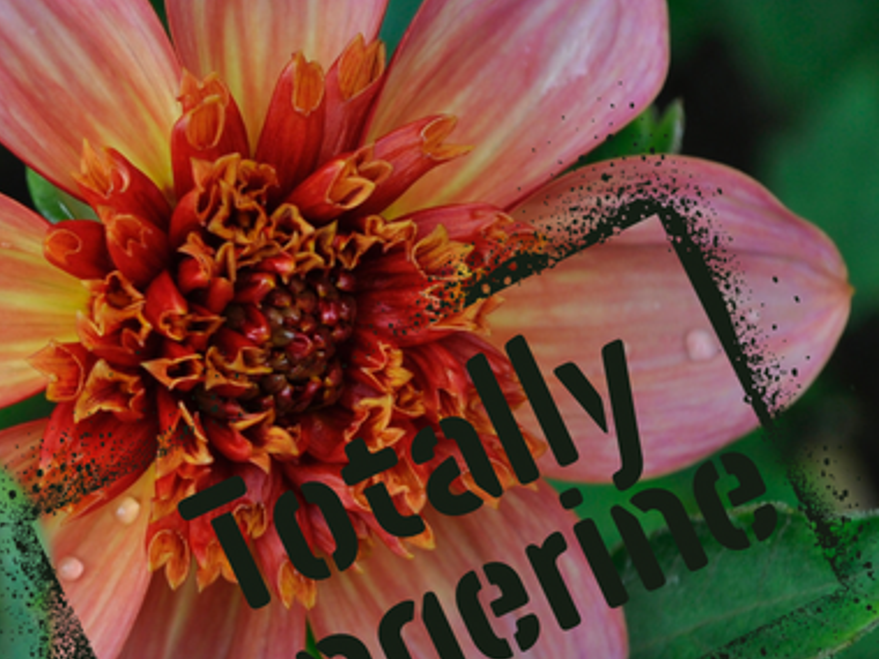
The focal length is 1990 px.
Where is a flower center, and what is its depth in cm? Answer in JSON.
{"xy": [264, 315], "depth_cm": 15.3}
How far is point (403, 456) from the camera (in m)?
0.150
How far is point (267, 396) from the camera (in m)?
0.153
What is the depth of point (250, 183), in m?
0.152
